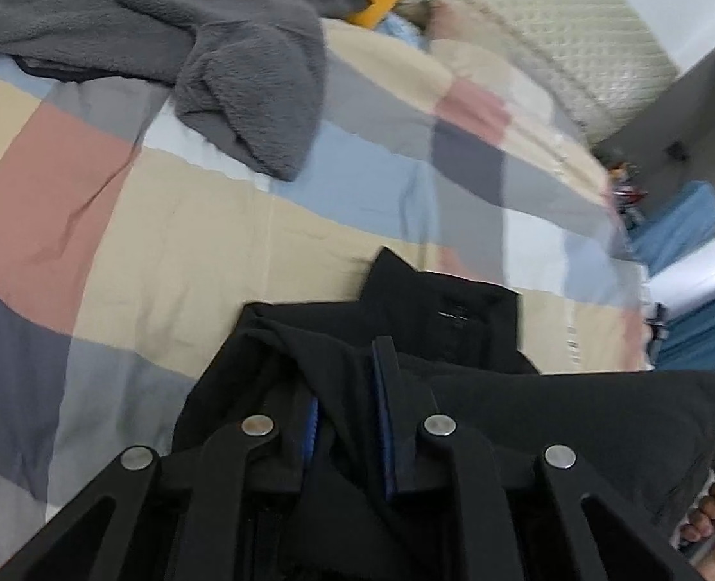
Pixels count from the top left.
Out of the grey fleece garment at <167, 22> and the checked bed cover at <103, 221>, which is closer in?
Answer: the checked bed cover
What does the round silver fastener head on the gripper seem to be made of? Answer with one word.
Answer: Metal
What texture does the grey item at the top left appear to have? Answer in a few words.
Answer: Soft and fuzzy, like fleece
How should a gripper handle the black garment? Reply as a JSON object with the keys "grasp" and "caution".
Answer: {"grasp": "pinch a fold of the fabric between the fingers", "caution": "lift slowly and avoid catching the bedding underneath"}
